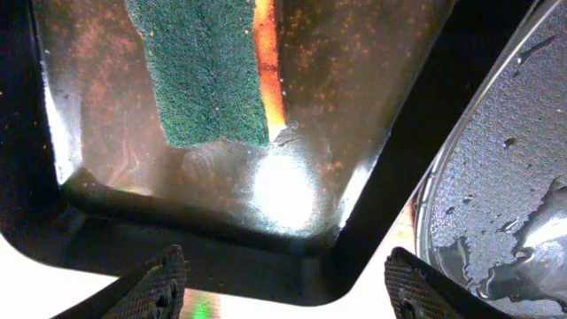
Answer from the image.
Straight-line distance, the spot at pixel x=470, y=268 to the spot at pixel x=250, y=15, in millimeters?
Close to 237mm.

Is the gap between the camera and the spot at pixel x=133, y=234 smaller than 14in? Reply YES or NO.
YES

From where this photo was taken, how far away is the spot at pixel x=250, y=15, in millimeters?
It's 100mm away.

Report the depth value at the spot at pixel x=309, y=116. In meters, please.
It's about 0.152m away.

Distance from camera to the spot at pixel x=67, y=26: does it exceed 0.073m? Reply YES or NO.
YES

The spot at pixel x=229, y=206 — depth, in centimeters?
18.2cm, roughly.

